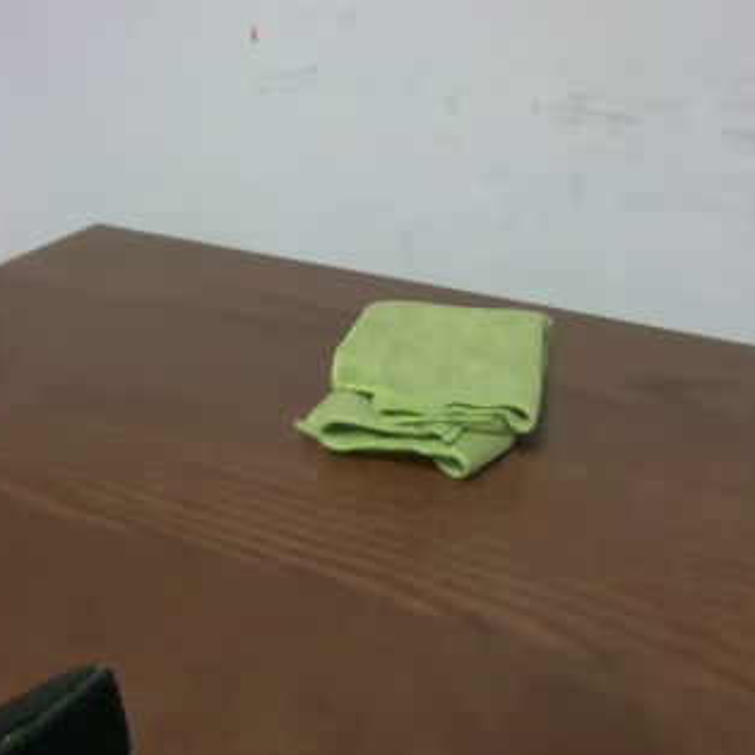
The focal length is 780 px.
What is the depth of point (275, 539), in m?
0.37
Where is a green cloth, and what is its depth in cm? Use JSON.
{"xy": [436, 364], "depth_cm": 45.0}
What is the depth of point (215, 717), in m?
0.29
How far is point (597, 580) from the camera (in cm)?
36.5
